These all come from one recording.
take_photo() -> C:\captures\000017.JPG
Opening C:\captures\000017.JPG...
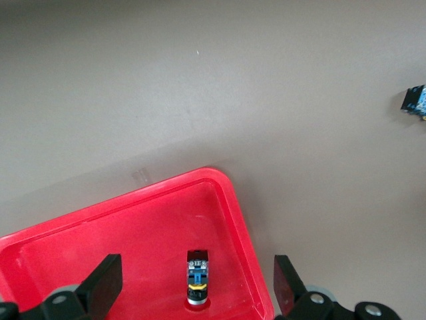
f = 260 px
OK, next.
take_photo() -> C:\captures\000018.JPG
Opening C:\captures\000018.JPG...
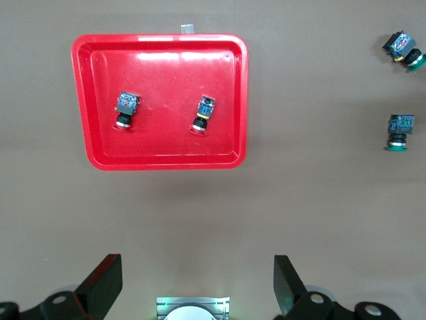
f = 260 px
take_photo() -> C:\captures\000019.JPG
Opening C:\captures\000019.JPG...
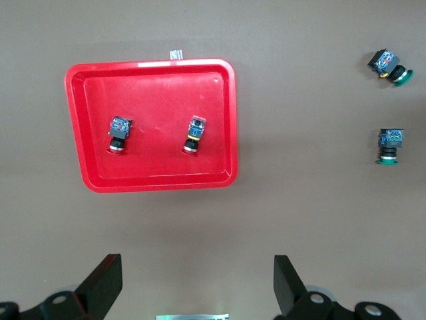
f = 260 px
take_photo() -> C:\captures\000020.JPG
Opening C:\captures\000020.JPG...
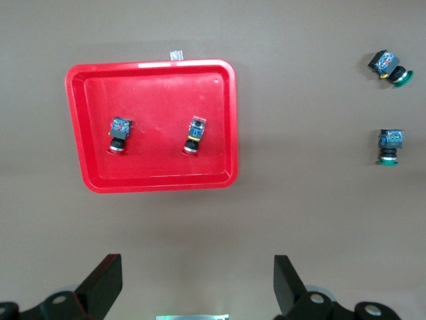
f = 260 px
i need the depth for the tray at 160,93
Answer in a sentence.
The camera is separated from the tray at 160,93 by 53.1 cm.
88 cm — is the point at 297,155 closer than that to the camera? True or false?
True
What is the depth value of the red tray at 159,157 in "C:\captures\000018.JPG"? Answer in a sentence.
Looking through the camera, the red tray at 159,157 in "C:\captures\000018.JPG" is about 56.2 cm away.
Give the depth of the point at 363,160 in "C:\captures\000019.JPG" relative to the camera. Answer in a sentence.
The estimated depth of the point at 363,160 in "C:\captures\000019.JPG" from the camera is 58.2 cm.
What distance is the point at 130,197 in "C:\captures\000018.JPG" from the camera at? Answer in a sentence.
The estimated depth of the point at 130,197 in "C:\captures\000018.JPG" from the camera is 59.3 cm.
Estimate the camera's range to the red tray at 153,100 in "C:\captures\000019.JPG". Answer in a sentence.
The red tray at 153,100 in "C:\captures\000019.JPG" is at a depth of 53.4 cm.
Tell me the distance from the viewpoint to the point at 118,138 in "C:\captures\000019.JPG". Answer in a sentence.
Looking through the camera, the point at 118,138 in "C:\captures\000019.JPG" is about 53.0 cm away.
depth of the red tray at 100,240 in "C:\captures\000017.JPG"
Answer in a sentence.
The camera sees the red tray at 100,240 in "C:\captures\000017.JPG" at a depth of 36.2 cm.
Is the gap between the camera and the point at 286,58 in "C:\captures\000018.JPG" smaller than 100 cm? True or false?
True
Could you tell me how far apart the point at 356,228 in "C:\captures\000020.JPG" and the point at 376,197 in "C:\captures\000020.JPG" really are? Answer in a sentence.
The distance of the point at 356,228 in "C:\captures\000020.JPG" from the point at 376,197 in "C:\captures\000020.JPG" is about 9.1 cm.
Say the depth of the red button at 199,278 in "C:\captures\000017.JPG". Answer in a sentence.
The distance from the camera to the red button at 199,278 in "C:\captures\000017.JPG" is 34.7 cm.
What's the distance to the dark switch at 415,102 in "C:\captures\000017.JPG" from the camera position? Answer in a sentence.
The camera's distance to the dark switch at 415,102 in "C:\captures\000017.JPG" comes out to 36.0 cm.
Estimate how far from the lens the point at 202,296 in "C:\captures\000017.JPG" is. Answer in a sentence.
The point at 202,296 in "C:\captures\000017.JPG" is at a depth of 35.2 cm.
